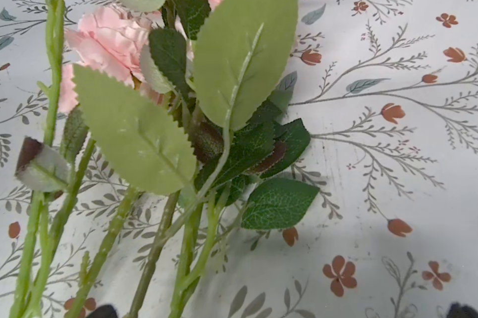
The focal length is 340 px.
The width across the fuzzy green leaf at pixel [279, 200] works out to 31 mm.
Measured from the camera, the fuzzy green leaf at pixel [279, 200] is 168 mm away.
